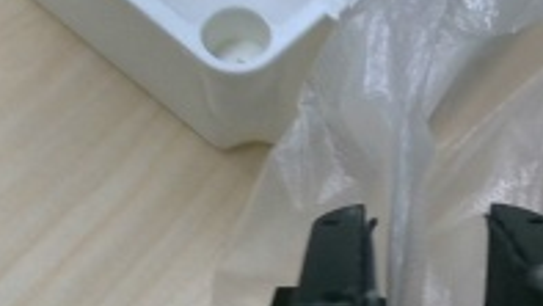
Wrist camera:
Is pixel (172, 48) located more distant from the camera compared to pixel (64, 186)? Write 1 for yes and 0 for no.
Answer:
0
Is pixel (84, 42) located more distant from the camera compared to pixel (125, 282)? Write 1 for yes and 0 for no.
Answer:
1
Kindly provide the distance between pixel (64, 186) and pixel (130, 224). Roughly is fine.
Answer:
27 millimeters.
Can you tell how far pixel (199, 117) is from the camera? Roughly is fine.
Answer:
201 millimeters.
